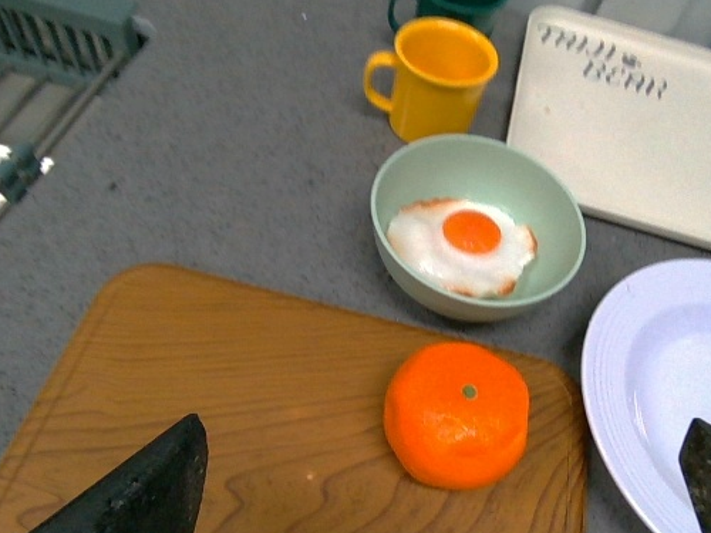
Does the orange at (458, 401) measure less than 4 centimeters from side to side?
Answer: No.
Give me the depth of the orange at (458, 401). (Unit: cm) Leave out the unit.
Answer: 26.5
